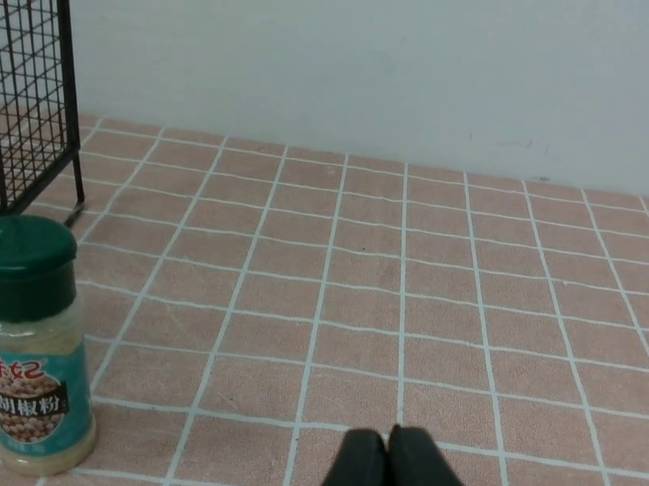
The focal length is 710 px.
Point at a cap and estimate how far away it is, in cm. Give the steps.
Location: (17, 250)
Edge pixels: (16, 216), (16, 322)
Size in pixels = 322 − 216 = 106 px
Actual size ≈ 3.8 cm
Distance = focal length × actual size / size in pixels = 710 × 3.8 / 106 = 25.5 cm
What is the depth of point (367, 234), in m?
0.490
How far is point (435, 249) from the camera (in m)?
0.485
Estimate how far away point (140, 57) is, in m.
0.560
